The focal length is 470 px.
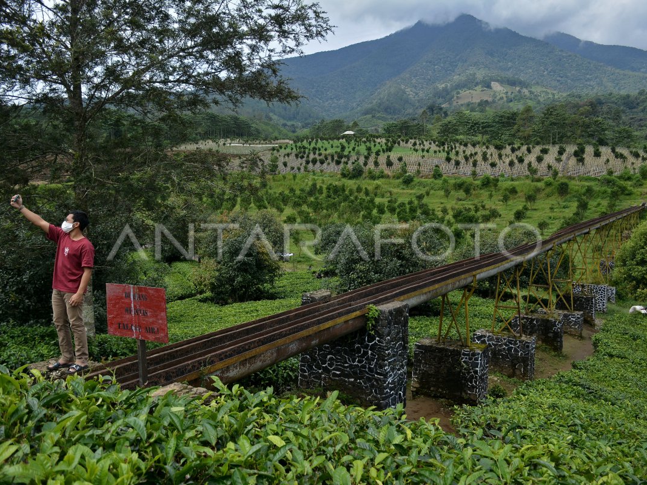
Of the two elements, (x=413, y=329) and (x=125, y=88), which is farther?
(x=413, y=329)

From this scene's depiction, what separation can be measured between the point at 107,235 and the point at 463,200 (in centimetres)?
3253

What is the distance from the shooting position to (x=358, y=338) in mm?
7925

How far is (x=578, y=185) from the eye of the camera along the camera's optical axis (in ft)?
129

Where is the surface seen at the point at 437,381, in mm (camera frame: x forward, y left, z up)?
(10897, -2624, -3203)

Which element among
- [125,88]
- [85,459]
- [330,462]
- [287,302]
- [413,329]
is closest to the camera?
[85,459]

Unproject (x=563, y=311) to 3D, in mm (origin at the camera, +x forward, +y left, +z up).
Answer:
(19057, -9667, -2771)

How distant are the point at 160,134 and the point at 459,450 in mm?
9345

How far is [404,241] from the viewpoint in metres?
18.6

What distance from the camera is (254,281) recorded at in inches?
893

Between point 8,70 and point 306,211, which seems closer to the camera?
point 8,70

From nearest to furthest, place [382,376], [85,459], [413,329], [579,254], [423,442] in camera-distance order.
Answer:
[85,459] < [423,442] < [382,376] < [413,329] < [579,254]

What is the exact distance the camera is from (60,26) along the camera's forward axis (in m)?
9.19

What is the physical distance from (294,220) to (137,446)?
3264cm

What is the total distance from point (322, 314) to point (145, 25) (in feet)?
23.8

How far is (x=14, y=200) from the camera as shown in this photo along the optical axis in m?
5.17

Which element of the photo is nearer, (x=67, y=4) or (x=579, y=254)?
(x=67, y=4)

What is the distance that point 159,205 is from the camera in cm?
1035

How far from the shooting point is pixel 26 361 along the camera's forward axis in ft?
23.7

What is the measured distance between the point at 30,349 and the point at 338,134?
73572 millimetres

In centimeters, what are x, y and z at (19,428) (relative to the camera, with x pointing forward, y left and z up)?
(274, 176, -107)

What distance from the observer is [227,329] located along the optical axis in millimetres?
6864

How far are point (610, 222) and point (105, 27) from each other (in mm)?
23445
